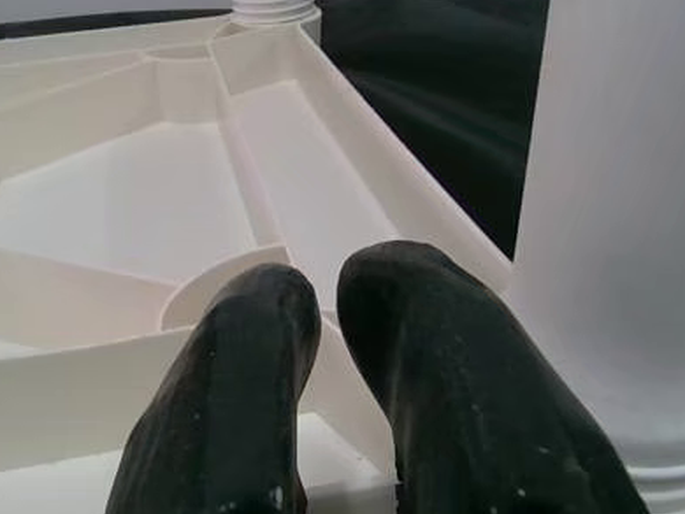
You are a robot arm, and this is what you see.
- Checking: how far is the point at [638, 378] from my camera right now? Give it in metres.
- 0.114 m
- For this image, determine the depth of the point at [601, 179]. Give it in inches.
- 3.6 in
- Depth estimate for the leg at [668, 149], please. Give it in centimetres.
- 8.8 cm
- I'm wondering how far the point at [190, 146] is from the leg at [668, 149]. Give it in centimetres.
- 22.5 cm
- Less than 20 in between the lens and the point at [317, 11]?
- yes
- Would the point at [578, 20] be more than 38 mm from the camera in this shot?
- yes
